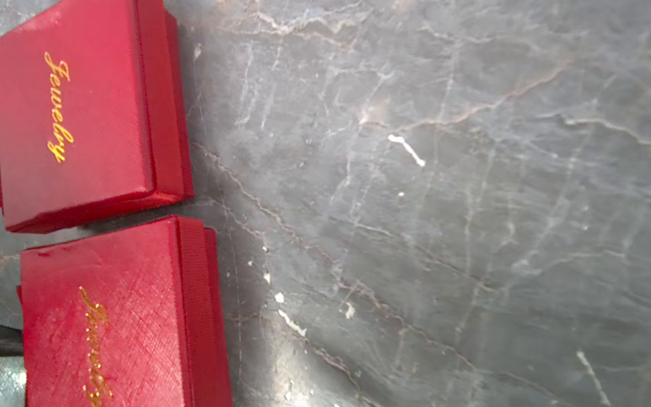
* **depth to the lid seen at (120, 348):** 4.7 inches
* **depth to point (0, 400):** 7.0 inches
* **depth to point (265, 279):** 5.8 inches
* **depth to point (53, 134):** 5.4 inches
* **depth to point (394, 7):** 5.8 inches
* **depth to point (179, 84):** 6.5 inches
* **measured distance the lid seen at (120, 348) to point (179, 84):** 4.3 inches
